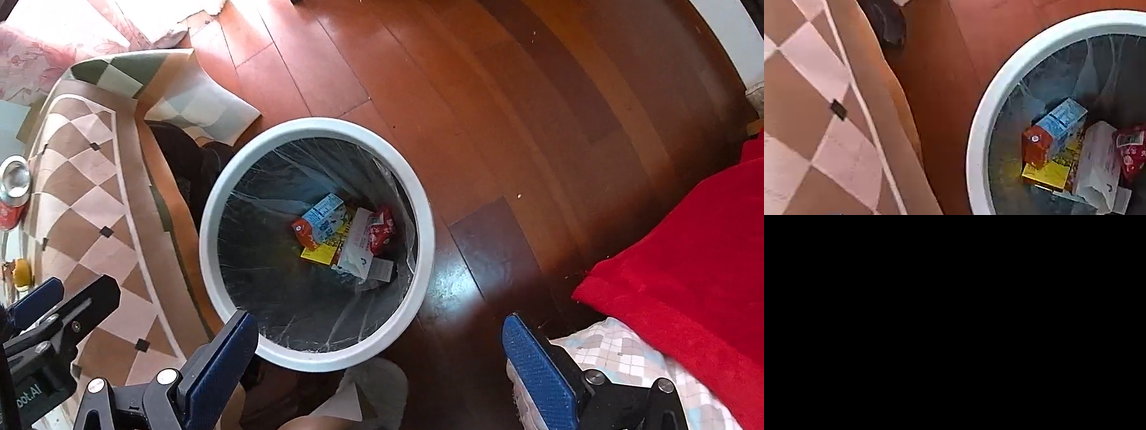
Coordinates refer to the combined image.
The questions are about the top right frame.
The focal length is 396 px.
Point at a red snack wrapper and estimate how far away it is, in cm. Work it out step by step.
Location: (1135, 148)
Edge pixels: (1134, 126), (1134, 180)
Apparent span = 180 − 126 = 54 px
True span ≈ 6.6 cm
Depth = focal length × true span / apparent span = 396 × 6.6 / 54 = 48.4 cm
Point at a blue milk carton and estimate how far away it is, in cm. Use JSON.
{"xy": [1054, 129], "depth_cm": 47.2}
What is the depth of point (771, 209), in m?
0.137
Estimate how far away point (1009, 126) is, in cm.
37.1
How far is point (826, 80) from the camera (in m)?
0.212
